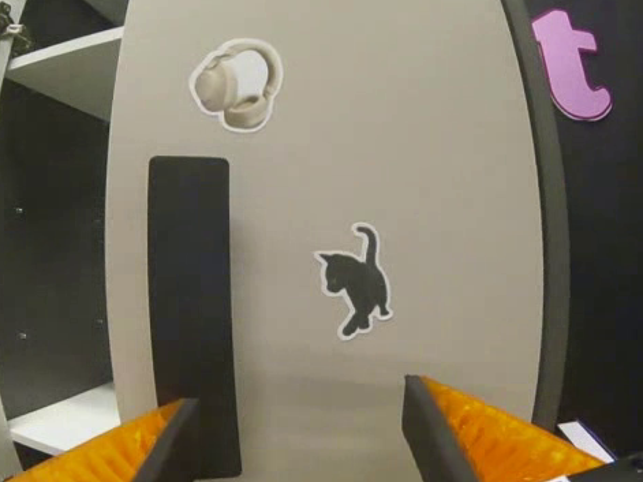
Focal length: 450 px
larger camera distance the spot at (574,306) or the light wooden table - no light wooden table visible
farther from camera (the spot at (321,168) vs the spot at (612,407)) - the spot at (612,407)
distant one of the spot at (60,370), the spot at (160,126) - the spot at (60,370)
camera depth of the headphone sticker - 22.0 cm
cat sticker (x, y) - (354,280)
